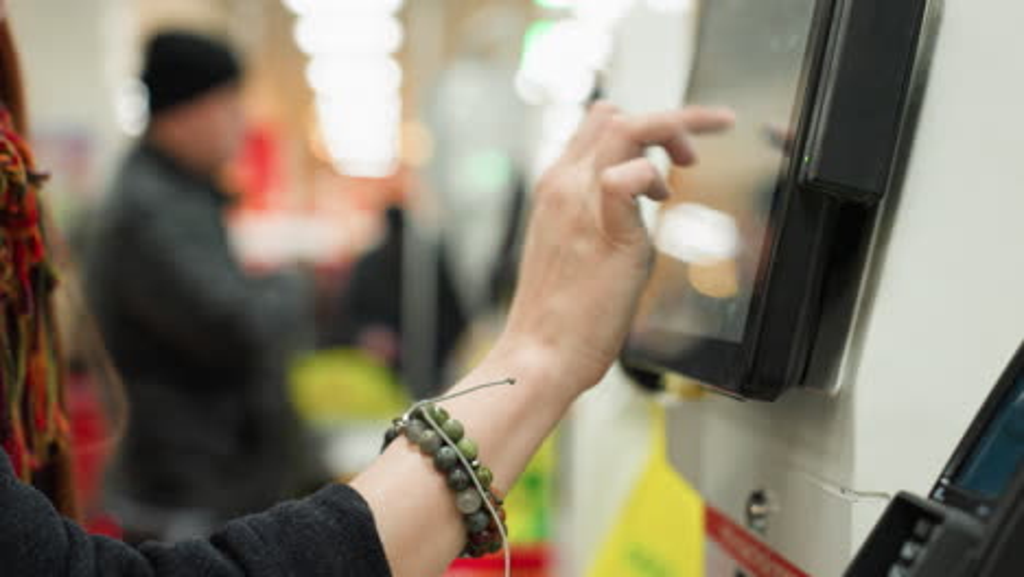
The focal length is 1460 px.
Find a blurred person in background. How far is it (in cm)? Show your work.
Position in the image: (191, 311)
Opposite edges: (173, 31), (204, 530)
Size in pixels = √((204 − 173)² + (530 − 31)²) = 500 px
True size ≈ 92.0 cm
Depth = focal length × true size / size in pixels = 1460 × 92.0 / 500 = 268.6 cm
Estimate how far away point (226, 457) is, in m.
2.75
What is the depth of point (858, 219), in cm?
116.0
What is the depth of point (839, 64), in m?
1.09
